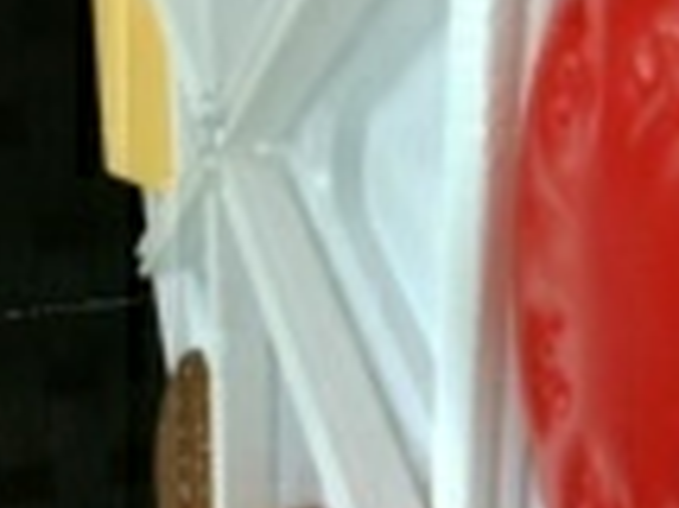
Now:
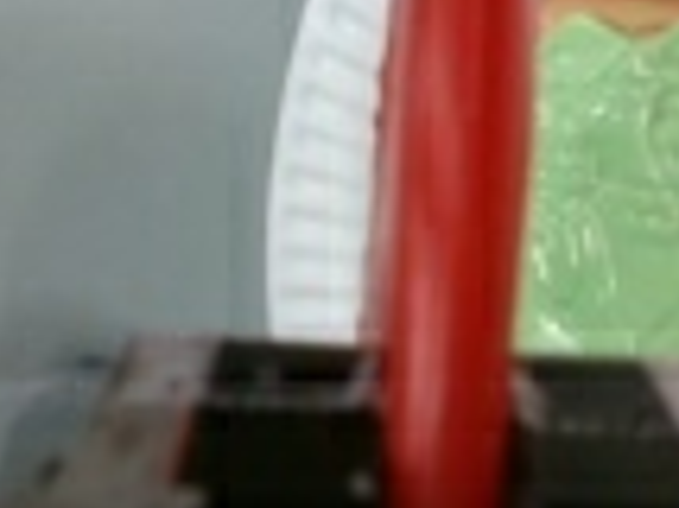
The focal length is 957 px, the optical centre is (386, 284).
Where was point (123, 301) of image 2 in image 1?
out of view
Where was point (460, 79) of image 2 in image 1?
moved
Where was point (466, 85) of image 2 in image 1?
moved
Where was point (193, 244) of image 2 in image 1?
out of view
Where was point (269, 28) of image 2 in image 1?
out of view
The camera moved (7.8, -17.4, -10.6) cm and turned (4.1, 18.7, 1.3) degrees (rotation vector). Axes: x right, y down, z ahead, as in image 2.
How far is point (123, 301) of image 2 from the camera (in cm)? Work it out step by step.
Match in image 1: out of view, so can't triangulate
Depth by eye ≈ 30.8 cm
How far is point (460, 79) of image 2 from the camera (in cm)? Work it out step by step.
Match in image 1: it moved, so can't triangulate
Depth by eye ≈ 5.4 cm
